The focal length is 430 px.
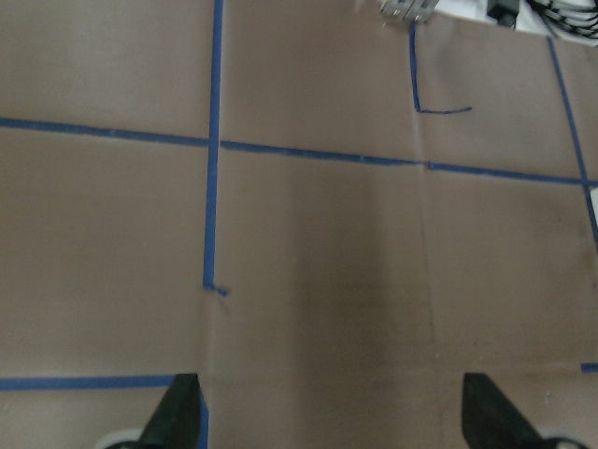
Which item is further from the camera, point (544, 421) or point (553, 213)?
point (553, 213)

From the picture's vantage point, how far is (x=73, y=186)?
0.40 meters

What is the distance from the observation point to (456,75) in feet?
1.66

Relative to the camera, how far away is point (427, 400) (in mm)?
452

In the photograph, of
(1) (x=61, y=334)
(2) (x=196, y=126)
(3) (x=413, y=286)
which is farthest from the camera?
(3) (x=413, y=286)

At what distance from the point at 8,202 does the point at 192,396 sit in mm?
351

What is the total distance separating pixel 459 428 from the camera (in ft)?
1.50

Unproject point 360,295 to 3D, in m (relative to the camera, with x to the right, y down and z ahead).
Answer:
(0.061, 0.071, 0.450)

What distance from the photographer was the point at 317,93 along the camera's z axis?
466 mm

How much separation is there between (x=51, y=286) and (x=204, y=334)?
0.14 m

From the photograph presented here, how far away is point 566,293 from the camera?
505 mm

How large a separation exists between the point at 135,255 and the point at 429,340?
1.018ft

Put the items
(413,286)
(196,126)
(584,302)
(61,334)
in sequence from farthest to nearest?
(584,302)
(413,286)
(196,126)
(61,334)

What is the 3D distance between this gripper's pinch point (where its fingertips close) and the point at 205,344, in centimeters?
27.7

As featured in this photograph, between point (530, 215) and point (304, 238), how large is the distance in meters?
0.27

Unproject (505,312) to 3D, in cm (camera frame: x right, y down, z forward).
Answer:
(22.9, 9.7, 48.4)

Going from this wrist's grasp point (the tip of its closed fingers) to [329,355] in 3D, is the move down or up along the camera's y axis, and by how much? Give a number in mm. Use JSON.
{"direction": "down", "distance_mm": 73}

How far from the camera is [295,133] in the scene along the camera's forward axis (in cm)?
45.5

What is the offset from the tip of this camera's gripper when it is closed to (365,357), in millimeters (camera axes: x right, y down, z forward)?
(53, 77, 283)

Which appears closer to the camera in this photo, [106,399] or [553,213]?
[106,399]

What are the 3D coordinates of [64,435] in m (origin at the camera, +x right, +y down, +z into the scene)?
(-0.207, 0.183, 0.378)

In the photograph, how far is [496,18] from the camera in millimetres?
531

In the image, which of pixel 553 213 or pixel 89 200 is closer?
pixel 89 200

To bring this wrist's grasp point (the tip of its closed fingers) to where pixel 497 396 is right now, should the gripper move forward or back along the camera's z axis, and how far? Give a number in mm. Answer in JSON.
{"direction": "back", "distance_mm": 33}

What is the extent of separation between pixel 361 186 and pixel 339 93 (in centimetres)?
10.5

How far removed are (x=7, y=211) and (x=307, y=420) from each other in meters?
0.34

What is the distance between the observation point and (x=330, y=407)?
0.43 metres
